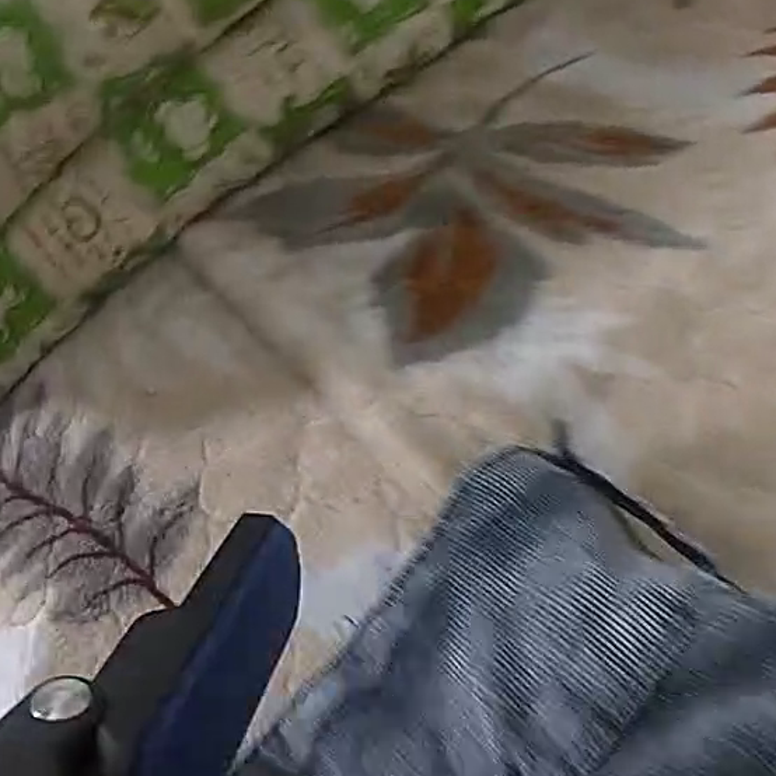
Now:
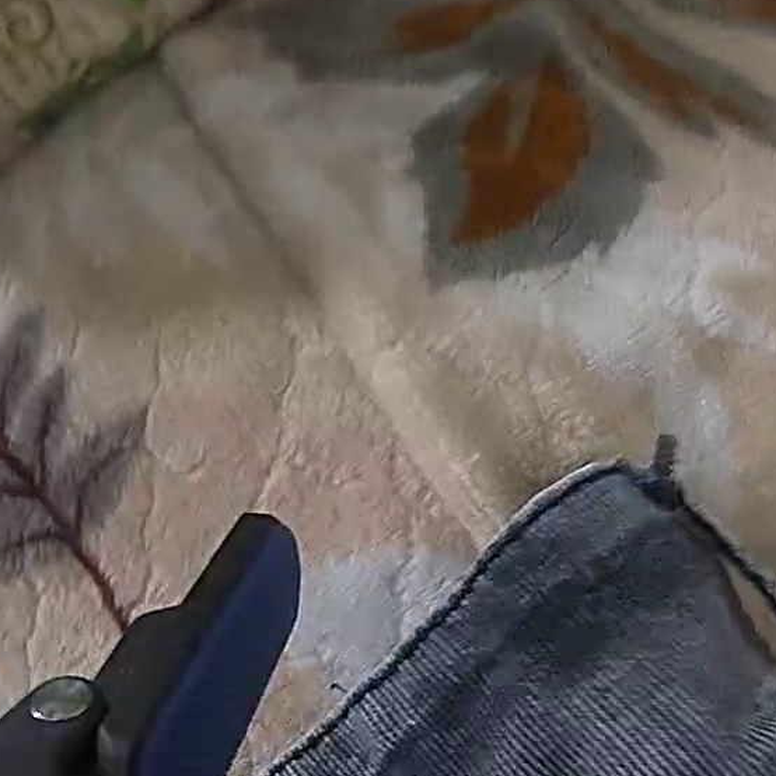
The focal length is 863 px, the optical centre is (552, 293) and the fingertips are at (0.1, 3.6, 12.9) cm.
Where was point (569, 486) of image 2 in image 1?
[494, 458]
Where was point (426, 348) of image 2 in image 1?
[394, 403]
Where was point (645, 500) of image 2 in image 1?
[548, 464]
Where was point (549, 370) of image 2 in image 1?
[482, 408]
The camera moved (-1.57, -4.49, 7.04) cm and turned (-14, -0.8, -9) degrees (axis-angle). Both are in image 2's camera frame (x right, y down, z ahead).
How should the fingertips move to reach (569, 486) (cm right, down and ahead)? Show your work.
Same point in image 1: (494, 458)
Lens distortion: small
Corrected for the turn = (494, 458) rotated by (14, 0.8, 9) degrees = (499, 236)
Parallax in y = 236 - 486 = -250 px
Pixels from centre = 236 - 293 = -57 px
Depth = (focal length · move down - pixels from centre · move ahead) / parallax = (863 · (-4.49) - (-57) · 7.04) / (-250) = (-3874.87 - (-401.28)) / (-250) = -3473.59 / (-250) = 13.9 cm
Right of the camera = (x - centre x) · depth / focal length = (569 - 552) · 13.9 / 863 = 0.3 cm
Down from the camera = (y - centre y) · depth / focal length = (486 - 293) · 13.9 / 863 = 3.1 cm
Offset = (right, down, depth) - fingertips = (0.3, 3.1, 13.9) - (0.1, 3.6, 12.9) = (0.2, -0.5, 1.0) cm
If I closed now, would that point be between the fingertips? maybe
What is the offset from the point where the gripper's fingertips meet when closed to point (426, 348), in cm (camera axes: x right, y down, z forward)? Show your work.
Same point in image 1: (394, 403)
Lens distortion: small
Corrected for the turn = (394, 403) rotated by (14, 0.8, 9) degrees = (407, 167)
Parallax in y = 167 - 348 = -181 px
Pixels from centre = 167 - 293 = -126 px
Depth = (focal length · move down - pixels from centre · move ahead) / parallax = (863 · (-4.49) - (-126) · 7.04) / (-181) = (-3874.87 - (-887.04)) / (-181) = -2987.83 / (-181) = 16.5 cm
Right of the camera = (x - centre x) · depth / focal length = (426 - 552) · 16.5 / 863 = -2.4 cm
Down from the camera = (y - centre y) · depth / focal length = (348 - 293) · 16.5 / 863 = 1.1 cm
Offset = (right, down, depth) - fingertips = (-2.4, 1.1, 16.5) - (0.1, 3.6, 12.9) = (-2.5, -2.5, 3.6) cm
If I closed now, would that point be between the fingertips? no
